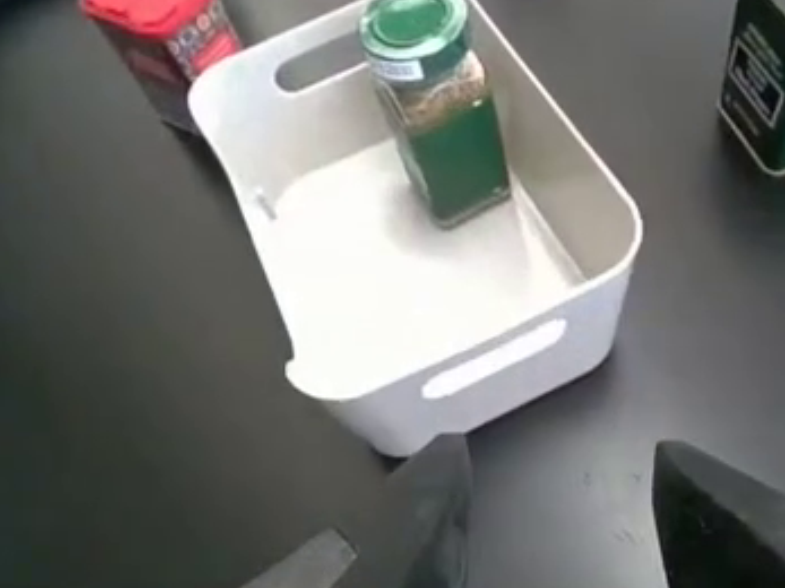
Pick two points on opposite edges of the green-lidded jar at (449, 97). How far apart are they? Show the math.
Physical size ≈ 4.5 cm
Opposite edges: (388, 117), (489, 85)
Size in pixels = √((489 - 388)² + (117 - 85)²) = 106 px
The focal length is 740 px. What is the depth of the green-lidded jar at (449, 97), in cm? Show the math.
Depth = focal length · physical size / size in pixels = 740 · 4.5 / 106 = 31.4 cm
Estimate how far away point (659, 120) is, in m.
0.391
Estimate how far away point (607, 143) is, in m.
0.388
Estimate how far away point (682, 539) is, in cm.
9.1
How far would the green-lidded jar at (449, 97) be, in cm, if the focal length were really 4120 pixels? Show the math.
Depth = focal length · physical size / size in pixels = 4120 · 4.5 / 106 = 174.9 cm
